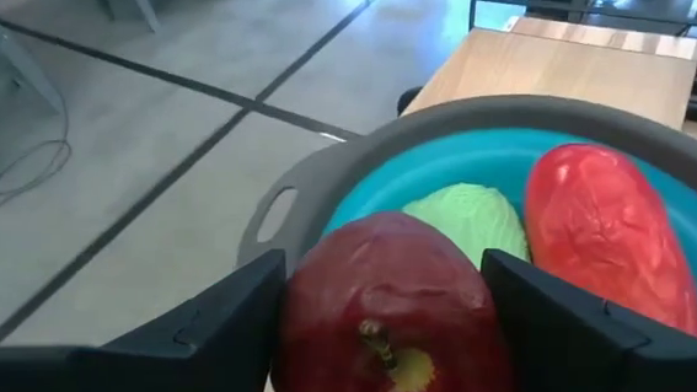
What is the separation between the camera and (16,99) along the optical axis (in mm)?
2590

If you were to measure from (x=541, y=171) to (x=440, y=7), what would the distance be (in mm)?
2626

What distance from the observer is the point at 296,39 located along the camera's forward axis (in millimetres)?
2503

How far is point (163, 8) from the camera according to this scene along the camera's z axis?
10.474ft

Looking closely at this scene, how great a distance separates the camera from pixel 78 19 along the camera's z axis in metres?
3.330

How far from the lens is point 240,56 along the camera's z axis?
97.94 inches

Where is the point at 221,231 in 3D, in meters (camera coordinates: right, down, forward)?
(-0.504, 0.142, 1.592)

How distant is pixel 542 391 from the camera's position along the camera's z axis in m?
0.078

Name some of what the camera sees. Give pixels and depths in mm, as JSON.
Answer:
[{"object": "dark red apple", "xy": [389, 317], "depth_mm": 77}]

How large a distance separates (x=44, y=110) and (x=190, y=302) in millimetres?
3062

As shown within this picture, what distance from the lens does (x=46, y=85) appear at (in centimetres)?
237.4

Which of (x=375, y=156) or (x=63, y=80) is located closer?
(x=375, y=156)

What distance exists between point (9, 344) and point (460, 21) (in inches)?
102.04

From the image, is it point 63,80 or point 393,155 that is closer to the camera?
point 393,155

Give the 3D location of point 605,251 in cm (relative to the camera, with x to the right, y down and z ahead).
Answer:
(9.7, 2.1, 14.8)

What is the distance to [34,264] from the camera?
164.1 centimetres

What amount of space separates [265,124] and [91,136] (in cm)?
100.3
